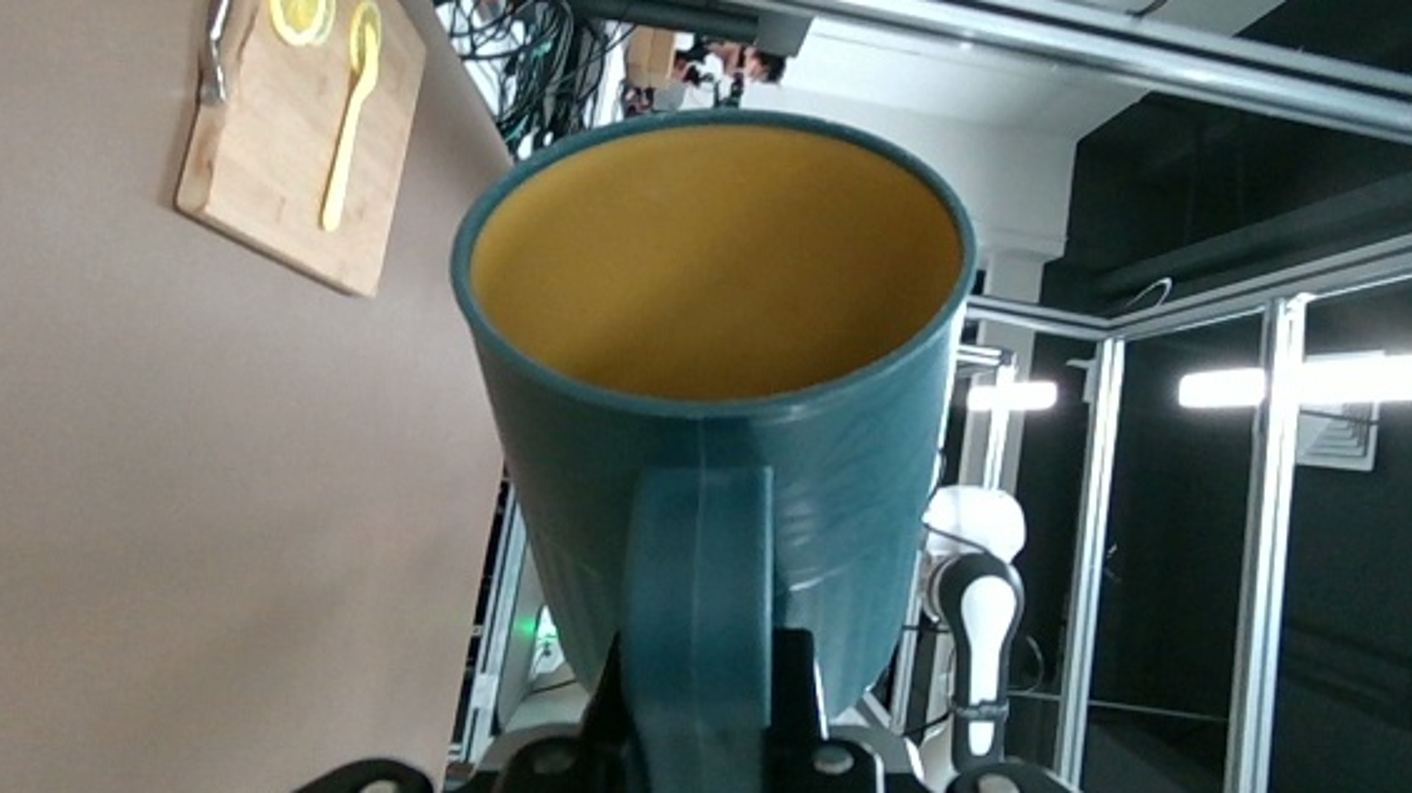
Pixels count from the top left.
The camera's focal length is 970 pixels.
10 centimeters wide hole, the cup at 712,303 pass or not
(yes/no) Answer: Yes
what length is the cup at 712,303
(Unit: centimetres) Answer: 11.3 centimeters
